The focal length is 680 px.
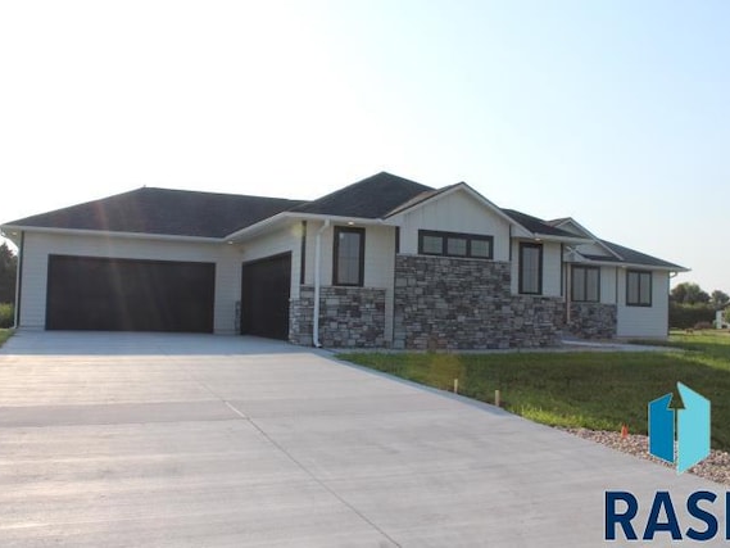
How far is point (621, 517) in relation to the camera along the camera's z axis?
4.80 metres

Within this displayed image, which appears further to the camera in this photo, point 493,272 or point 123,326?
point 123,326

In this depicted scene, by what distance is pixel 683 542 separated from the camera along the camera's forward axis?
446 cm

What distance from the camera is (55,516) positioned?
14.5 ft

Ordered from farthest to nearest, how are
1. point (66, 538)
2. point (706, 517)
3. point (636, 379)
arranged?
point (636, 379) > point (706, 517) > point (66, 538)

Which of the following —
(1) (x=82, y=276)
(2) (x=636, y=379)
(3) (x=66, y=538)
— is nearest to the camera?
(3) (x=66, y=538)

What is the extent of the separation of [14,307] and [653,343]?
21.5m

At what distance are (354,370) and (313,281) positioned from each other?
16.7ft

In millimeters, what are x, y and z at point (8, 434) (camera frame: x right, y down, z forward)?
(-3444, 1548, 6554)

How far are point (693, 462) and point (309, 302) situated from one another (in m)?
11.4

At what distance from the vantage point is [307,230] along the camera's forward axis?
55.9ft

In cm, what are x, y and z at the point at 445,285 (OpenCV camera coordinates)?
(213, 30, 1808)

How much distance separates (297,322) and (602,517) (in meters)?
12.8

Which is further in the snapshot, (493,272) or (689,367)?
(493,272)

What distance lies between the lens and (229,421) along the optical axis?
7.47 meters

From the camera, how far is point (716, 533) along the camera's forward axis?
15.2 feet

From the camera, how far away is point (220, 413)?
25.8ft

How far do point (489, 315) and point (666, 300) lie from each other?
13.1 m

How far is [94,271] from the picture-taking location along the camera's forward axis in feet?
71.7

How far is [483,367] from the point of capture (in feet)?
45.3

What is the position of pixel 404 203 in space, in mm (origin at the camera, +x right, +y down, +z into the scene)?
(1078, -1915, 18564)

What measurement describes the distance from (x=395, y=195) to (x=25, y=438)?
46.4ft

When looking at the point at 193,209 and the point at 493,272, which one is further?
the point at 193,209
